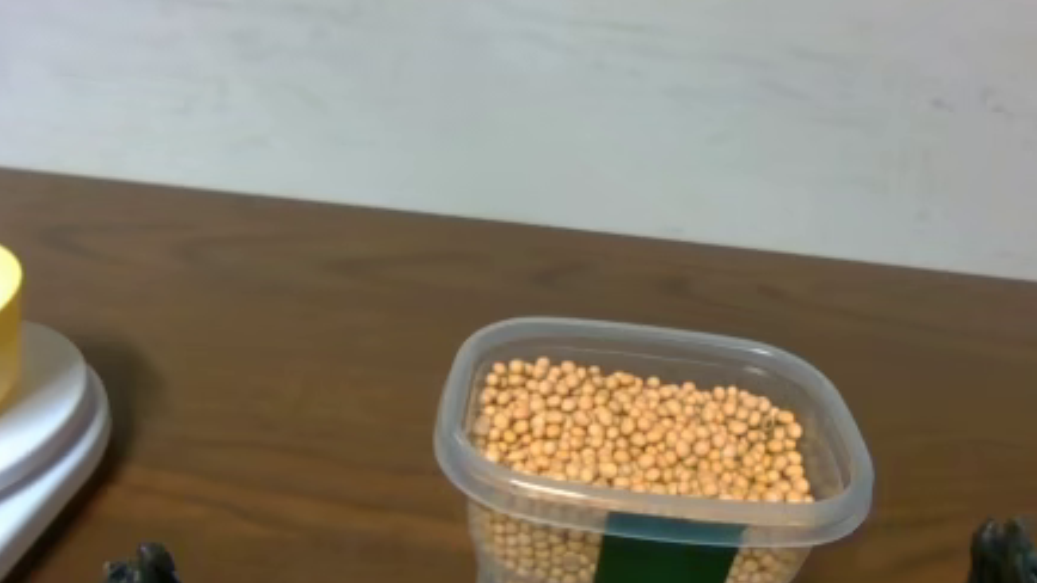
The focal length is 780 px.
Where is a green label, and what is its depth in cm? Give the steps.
Location: (658, 581)
Opposite edges: (600, 552), (722, 582)
Size in the image = sqrt((722 - 600)**2 + (582 - 552)**2) = 126 px
Real size ~ 4.6 cm
Depth = focal length * real size / size in the image = 780 * 4.6 / 126 = 28.5 cm
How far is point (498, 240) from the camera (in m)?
0.586
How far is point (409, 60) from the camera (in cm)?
55.5
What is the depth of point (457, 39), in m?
0.548
